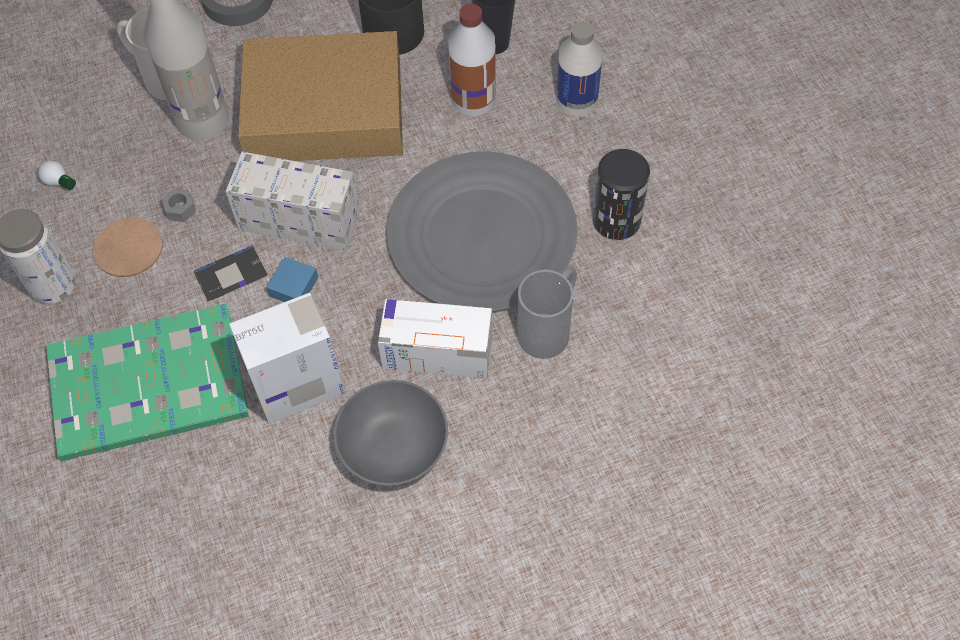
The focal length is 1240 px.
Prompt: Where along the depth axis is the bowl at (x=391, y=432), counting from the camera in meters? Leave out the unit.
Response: 1.53

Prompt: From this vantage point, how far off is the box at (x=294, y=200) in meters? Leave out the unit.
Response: 1.59

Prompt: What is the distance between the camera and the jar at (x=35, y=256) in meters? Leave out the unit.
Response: 1.54

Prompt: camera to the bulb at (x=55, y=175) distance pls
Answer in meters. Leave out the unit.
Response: 1.70

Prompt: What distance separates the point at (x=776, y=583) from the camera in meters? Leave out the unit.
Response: 1.44

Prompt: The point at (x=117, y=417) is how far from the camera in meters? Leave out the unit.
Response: 1.54

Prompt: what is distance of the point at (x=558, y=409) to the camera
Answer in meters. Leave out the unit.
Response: 1.55

